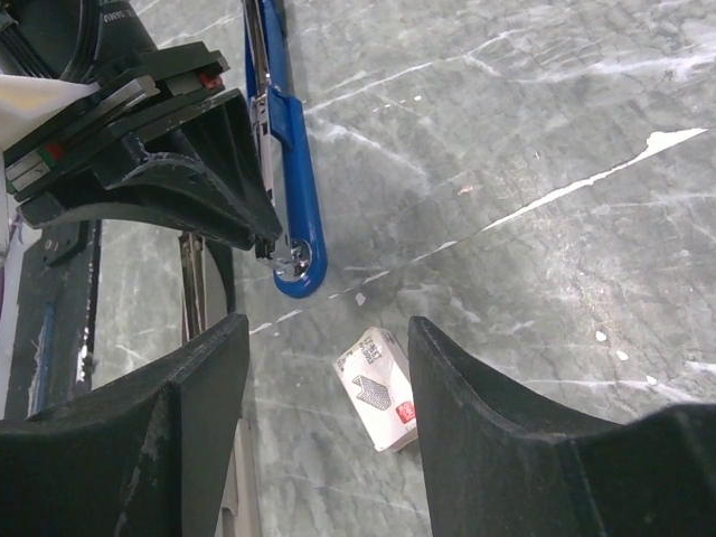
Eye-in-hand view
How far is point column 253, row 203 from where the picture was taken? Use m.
about 0.25 metres
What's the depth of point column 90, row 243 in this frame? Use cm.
about 45 centimetres
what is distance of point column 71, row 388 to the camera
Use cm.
about 40 centimetres
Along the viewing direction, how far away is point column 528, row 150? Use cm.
about 25 centimetres
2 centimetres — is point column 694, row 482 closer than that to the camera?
nope
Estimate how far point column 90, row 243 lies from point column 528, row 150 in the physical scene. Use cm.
about 40 centimetres
